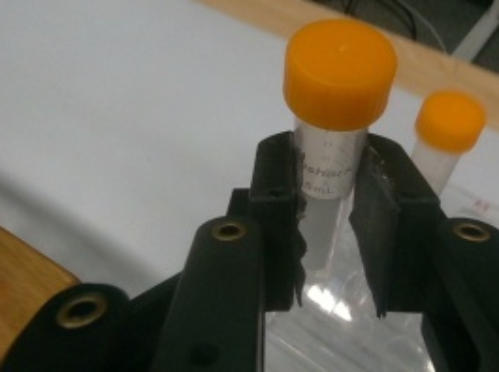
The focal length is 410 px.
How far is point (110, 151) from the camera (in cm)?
27.4
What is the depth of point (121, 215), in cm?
24.3
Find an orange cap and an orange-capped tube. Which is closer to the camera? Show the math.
Orange cap: pixel (339, 53), depth ≈ 6.1 cm
Orange-capped tube: pixel (450, 119), depth ≈ 13.2 cm
Comparison: 6.1 < 13.2
Closer to the camera: orange cap
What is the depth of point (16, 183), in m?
0.255
